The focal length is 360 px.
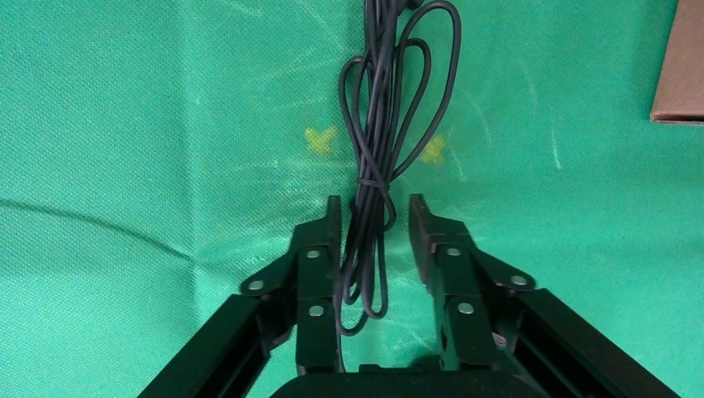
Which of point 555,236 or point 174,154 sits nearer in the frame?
point 174,154

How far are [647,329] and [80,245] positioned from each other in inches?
13.41

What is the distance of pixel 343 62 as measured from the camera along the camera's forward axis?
6.25 inches

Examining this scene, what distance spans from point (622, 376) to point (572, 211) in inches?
5.86

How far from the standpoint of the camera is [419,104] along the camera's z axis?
0.172 m

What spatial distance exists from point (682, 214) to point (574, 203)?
0.084 meters

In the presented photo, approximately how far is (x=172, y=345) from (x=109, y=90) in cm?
11.8

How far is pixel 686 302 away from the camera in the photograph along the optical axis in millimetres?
249

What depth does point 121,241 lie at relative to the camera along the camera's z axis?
15.6cm

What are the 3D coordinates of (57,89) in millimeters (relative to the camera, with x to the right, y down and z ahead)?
(-114, -44, 138)

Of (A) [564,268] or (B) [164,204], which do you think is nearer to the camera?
(B) [164,204]

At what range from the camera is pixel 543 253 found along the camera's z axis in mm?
210

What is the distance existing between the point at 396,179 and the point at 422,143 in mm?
21

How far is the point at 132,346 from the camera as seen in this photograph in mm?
169

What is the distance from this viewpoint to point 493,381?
0.070 meters

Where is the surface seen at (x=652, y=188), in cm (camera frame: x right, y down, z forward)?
(18.0, -0.9, 21.7)

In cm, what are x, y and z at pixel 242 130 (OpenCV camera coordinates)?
(-4.9, -3.1, 15.6)

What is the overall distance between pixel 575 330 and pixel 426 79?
119 millimetres

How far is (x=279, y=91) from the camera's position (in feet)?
0.512

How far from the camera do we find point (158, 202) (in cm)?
15.6

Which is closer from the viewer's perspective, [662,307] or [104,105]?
[104,105]
